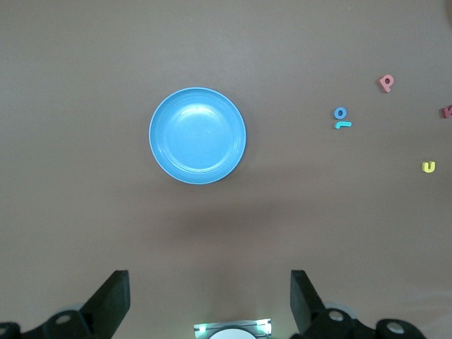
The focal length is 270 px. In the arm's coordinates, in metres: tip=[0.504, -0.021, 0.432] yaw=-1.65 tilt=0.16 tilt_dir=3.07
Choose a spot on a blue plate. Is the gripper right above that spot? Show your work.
Blue plate: at (198, 136)
Going straight down, the gripper lands at: (222, 151)
Error right in the image ~ -0.052 m
Error up in the image ~ 0.032 m
Image right, in the arm's axes = (cos(yaw), sin(yaw)) = (cos(-1.65), sin(-1.65)) = (-0.079, -0.997)
Image up, in the arm's axes = (-sin(yaw), cos(yaw)) = (0.997, -0.079)
Move = error right * image right + error up * image up = -0.052 * (-0.079, -0.997) + 0.032 * (0.997, -0.079) = (0.036, 0.049) m
Target = tip + move = (0.504, -0.021) + (0.036, 0.049) = (0.540, 0.028) m
Distance to move = sqrt(0.036**2 + 0.049**2) = 0.061 m
Lined up (within 0.02 m)? 0.061 >= 0.02, so no
